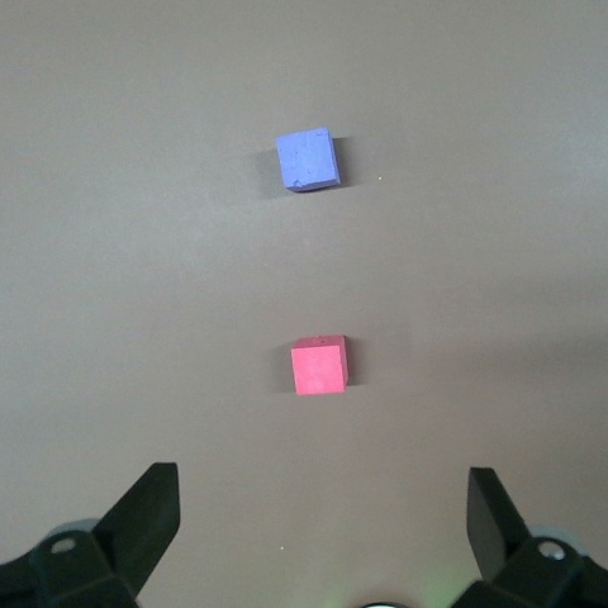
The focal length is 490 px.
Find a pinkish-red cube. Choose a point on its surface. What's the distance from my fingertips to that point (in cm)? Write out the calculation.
Where the fingertips would meet: pixel (324, 495), depth ≈ 16.4 cm
Pinkish-red cube: pixel (319, 367), depth ≈ 59.3 cm
Forward = object depth - fingertip depth = 59.3 - 16.4 = 42.9 cm
Right of the fingertips ≈ -3.2 cm
Down from the fingertips ≈ 0.8 cm
Distance = sqrt(forward^2 + right^2 + down^2) = sqrt(42.9^2 + (-3.2)^2 + 0.8^2) = 43.0 cm
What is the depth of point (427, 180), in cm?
61.2
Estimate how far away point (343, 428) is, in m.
0.665
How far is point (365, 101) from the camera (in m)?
0.602
